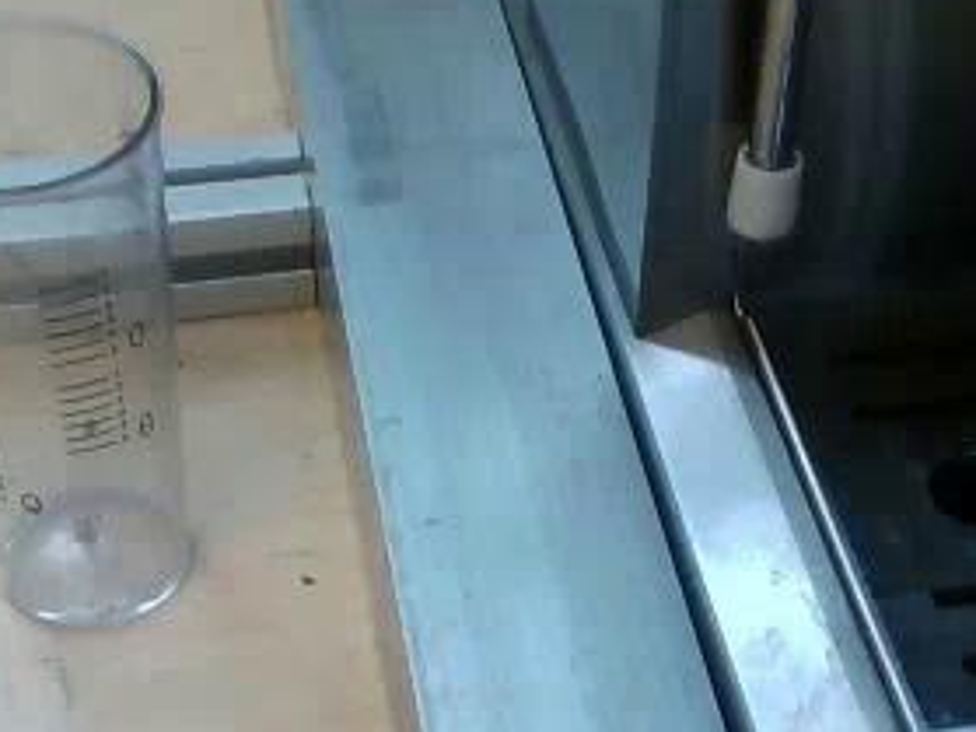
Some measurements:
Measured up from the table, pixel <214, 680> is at zero centimetres.
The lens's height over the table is thirty-two centimetres.
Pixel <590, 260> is five centimetres above the table.
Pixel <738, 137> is nine centimetres above the table.
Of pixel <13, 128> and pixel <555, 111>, pixel <13, 128> is higher.
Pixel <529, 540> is five centimetres above the table.
